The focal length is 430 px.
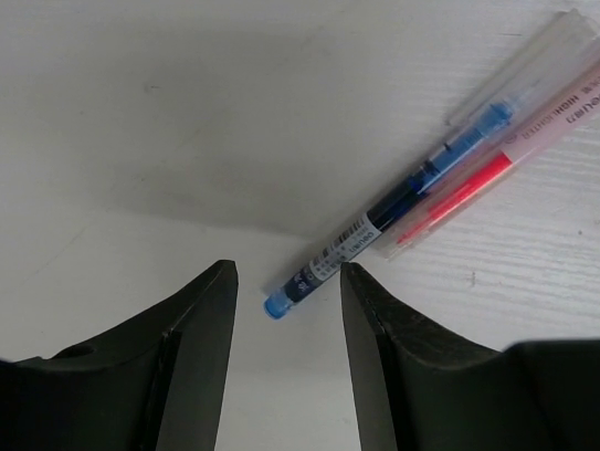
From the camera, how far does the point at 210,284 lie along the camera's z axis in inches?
4.59

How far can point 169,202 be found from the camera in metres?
0.17

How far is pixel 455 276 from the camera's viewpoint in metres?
0.16

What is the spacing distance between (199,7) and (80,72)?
51mm

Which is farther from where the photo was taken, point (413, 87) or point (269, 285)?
point (269, 285)

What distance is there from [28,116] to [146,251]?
6.8cm

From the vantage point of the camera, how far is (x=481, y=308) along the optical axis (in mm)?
163

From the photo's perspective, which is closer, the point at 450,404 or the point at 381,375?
the point at 450,404

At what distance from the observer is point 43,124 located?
0.16 m

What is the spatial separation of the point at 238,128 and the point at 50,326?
143 millimetres

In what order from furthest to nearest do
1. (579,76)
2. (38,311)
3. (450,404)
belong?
1. (38,311)
2. (579,76)
3. (450,404)

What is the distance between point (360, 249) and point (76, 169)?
115mm

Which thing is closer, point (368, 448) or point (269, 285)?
point (368, 448)

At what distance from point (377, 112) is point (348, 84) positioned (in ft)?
0.04

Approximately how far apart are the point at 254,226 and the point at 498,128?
91mm

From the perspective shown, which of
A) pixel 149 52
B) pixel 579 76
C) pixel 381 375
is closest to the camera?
pixel 381 375

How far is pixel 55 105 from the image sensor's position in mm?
160

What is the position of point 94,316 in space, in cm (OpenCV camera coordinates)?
(-9.6, 4.2, 20.1)

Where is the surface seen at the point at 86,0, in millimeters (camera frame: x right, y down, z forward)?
(-71, -75, 142)

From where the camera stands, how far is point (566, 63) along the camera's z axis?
124mm

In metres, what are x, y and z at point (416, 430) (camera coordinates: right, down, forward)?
(0.016, 0.028, 0.058)

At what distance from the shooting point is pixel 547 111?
0.13m

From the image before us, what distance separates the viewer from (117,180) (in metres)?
0.17
